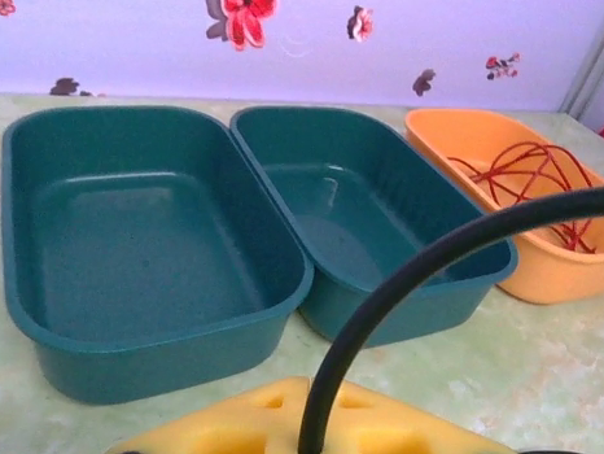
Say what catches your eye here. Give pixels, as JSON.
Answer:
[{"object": "red cable", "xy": [525, 167]}]

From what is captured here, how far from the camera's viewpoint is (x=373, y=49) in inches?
27.05

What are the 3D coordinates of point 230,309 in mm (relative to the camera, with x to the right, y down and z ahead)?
(-49, 55, 347)

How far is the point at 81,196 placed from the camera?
40.8cm

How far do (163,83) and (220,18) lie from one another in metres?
0.104

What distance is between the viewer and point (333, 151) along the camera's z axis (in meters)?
0.508

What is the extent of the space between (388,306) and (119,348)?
0.642ft

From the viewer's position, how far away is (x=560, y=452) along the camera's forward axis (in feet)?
1.023

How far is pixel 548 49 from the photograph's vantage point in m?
0.790

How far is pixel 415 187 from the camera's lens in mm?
452

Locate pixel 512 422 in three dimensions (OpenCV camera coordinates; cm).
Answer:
(13.3, 12.3, 32.3)

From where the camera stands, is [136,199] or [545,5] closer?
[136,199]

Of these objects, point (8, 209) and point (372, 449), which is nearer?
point (372, 449)

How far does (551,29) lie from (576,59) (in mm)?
91

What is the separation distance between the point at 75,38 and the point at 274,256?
385 millimetres

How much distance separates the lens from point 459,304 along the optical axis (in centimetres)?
33.3

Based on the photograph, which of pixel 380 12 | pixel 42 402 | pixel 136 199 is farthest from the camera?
pixel 380 12

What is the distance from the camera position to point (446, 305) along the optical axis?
0.325m
